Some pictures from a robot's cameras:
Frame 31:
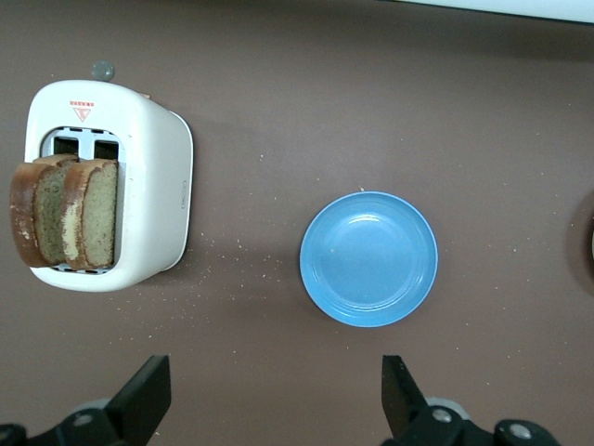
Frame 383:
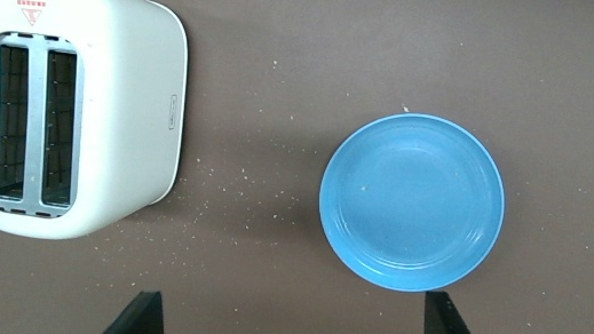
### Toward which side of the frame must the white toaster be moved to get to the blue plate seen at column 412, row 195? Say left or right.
right

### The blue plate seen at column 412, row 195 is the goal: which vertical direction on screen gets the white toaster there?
down

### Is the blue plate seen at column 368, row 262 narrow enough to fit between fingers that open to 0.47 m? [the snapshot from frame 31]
yep

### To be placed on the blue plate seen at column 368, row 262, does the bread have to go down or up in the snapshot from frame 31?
down

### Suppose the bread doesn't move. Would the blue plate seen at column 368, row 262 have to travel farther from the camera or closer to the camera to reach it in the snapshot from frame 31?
closer

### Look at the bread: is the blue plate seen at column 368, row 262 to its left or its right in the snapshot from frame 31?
right

